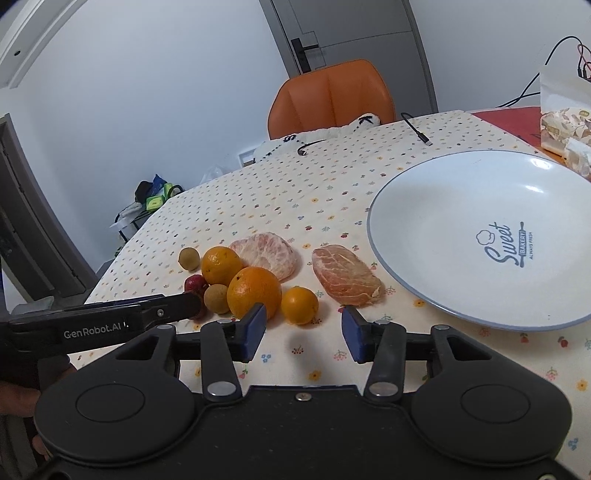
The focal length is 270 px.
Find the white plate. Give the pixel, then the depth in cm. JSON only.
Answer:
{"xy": [436, 207], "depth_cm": 22.4}

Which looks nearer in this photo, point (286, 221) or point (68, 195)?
point (286, 221)

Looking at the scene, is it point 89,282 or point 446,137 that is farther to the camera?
point 89,282

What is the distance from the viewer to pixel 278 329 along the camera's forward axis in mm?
192

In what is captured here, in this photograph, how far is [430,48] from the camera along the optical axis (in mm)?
1235

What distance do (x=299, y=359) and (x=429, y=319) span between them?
3.42 inches

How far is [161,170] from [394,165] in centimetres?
194.8

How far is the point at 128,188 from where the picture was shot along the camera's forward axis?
189.0 centimetres

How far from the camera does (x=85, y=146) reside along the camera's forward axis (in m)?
1.650

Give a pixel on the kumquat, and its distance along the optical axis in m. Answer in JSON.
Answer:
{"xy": [299, 305], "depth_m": 0.181}

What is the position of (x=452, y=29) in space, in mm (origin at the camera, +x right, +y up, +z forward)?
(738, 1062, 900)

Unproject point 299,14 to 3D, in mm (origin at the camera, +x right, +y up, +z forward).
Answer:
(-24, 1382, 1242)

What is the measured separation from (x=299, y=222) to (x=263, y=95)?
1.576 m

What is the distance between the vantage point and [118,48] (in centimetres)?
125.2

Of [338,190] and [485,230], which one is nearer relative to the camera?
[485,230]

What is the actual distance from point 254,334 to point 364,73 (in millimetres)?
951

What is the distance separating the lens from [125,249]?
0.454m

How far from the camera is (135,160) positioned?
1.768 metres

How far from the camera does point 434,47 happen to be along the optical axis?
3.886 feet
